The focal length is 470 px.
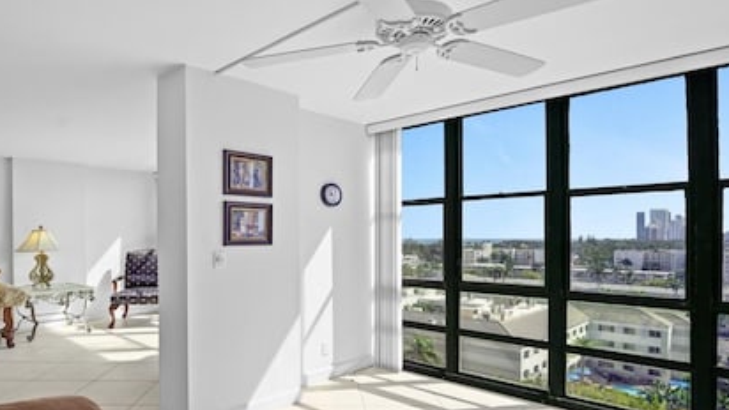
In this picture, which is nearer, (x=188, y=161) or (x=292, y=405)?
(x=188, y=161)

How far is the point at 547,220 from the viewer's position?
12.5 ft

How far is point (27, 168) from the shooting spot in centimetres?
583

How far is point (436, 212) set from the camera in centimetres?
440

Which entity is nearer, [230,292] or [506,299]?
[230,292]

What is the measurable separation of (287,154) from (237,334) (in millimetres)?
1352

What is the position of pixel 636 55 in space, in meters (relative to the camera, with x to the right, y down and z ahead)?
(1.58, -0.87, 3.11)

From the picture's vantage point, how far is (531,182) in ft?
12.8

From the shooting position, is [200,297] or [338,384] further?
[338,384]

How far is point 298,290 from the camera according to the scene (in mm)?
3473

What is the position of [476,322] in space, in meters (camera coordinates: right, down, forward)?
(0.93, 1.02, 4.12)

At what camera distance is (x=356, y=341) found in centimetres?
437

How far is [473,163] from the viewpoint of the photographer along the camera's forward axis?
13.8 feet

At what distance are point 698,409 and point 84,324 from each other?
666 centimetres

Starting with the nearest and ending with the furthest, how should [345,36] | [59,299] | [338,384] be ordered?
[345,36]
[338,384]
[59,299]

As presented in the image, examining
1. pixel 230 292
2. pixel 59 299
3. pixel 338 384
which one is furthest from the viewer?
pixel 59 299

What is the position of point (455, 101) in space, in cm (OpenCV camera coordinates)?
(69, -81, 392)

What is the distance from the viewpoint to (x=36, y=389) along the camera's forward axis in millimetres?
3495

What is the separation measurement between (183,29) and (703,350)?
3.64 m

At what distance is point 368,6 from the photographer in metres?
1.68

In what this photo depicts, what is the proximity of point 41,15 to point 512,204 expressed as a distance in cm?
342

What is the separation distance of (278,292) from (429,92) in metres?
1.86

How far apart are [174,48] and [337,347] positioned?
2.82 m
